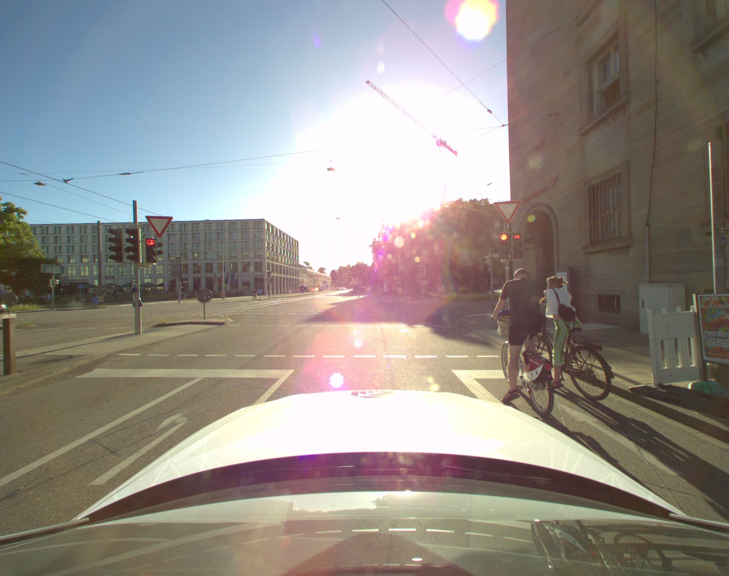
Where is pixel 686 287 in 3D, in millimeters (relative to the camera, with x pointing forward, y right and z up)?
(6463, 7515, -28)

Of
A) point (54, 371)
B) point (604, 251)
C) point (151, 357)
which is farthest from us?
point (604, 251)

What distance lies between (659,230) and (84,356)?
14346 millimetres

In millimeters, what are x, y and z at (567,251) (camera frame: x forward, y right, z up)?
(10396, 7526, 1316)

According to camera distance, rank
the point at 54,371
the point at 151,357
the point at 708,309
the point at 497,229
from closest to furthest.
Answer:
the point at 708,309
the point at 54,371
the point at 151,357
the point at 497,229

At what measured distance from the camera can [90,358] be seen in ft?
19.9

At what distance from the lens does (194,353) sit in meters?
6.64

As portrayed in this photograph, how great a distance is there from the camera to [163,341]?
808 cm

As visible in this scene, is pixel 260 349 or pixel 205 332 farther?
pixel 205 332

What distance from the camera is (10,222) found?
41.9 metres

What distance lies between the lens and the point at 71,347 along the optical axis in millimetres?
7206

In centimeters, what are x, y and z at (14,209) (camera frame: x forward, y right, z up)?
(4217, -5484, 1178)

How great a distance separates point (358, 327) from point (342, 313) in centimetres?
608

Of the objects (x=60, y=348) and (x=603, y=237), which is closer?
(x=60, y=348)

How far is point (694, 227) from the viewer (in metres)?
6.27

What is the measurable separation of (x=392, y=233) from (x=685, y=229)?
43828 millimetres

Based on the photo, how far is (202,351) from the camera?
6782 millimetres

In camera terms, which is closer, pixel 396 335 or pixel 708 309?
pixel 708 309

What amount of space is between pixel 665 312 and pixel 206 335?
10.9 meters

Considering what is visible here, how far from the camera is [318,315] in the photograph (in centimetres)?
1552

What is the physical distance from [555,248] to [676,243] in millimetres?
4344

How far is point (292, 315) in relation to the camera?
50.3ft

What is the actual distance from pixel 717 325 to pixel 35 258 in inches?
2348
